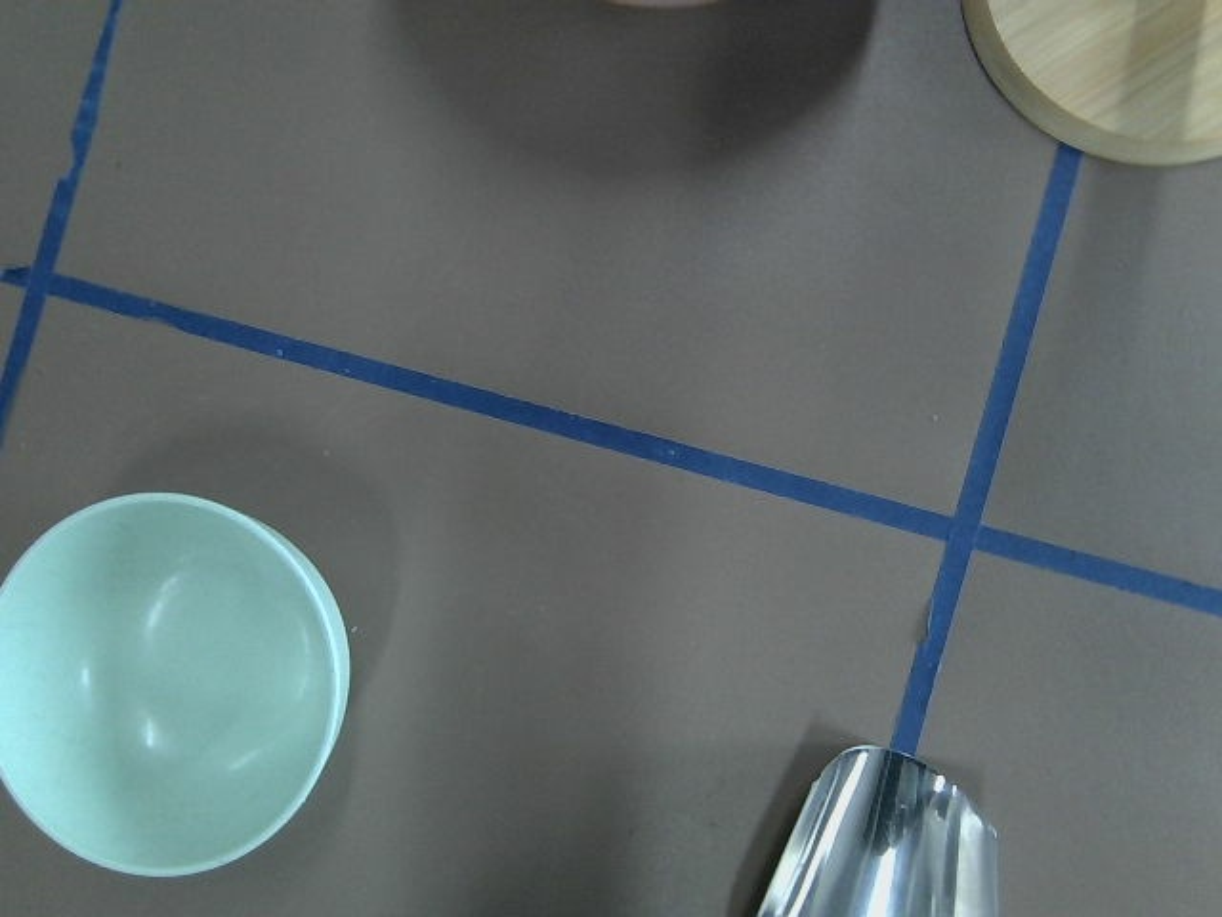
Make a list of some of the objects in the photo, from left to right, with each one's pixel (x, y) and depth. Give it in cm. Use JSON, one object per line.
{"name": "mint green bowl", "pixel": [174, 671], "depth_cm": 36.2}
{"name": "shiny metal cup", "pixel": [879, 831], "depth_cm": 32.6}
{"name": "round wooden board", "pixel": [1127, 81], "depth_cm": 33.5}

